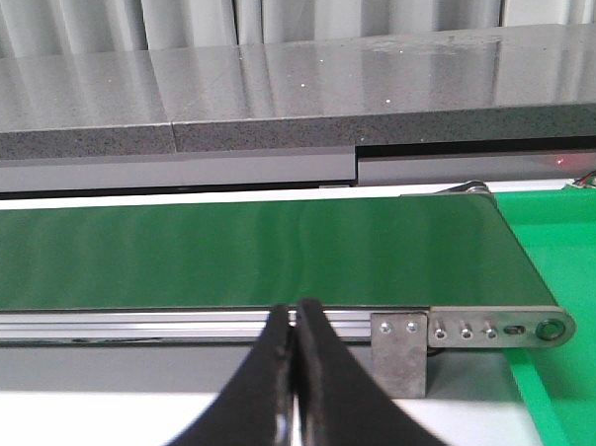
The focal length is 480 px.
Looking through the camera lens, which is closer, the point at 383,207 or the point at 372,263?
the point at 372,263

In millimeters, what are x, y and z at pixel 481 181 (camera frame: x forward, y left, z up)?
(587, -222, 51)

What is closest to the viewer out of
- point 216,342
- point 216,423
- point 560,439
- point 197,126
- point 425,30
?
point 216,423

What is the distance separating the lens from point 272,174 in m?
0.611

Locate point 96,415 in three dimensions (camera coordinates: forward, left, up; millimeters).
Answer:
(326, 133, -127)

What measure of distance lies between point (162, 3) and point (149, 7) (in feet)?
0.101

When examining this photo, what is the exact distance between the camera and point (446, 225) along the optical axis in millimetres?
366

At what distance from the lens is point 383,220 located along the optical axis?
38.0cm

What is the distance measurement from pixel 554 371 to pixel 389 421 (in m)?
0.305

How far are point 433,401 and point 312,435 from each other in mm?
269

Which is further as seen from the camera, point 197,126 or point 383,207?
point 197,126

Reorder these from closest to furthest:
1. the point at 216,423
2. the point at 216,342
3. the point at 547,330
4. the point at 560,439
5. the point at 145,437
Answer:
1. the point at 216,423
2. the point at 560,439
3. the point at 547,330
4. the point at 145,437
5. the point at 216,342

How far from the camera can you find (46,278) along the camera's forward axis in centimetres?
35.3

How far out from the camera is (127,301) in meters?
0.322

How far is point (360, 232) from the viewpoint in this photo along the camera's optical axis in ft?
1.209

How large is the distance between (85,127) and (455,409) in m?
0.511

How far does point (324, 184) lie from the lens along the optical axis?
611 mm

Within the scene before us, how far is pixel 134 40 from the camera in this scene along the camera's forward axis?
3.679 feet

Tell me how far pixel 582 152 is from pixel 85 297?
1.760 feet

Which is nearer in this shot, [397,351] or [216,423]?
[216,423]

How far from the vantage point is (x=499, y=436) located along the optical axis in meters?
0.289

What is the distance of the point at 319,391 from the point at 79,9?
127.1 centimetres

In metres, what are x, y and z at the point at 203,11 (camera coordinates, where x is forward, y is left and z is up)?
(1.060, 0.209, 0.468)
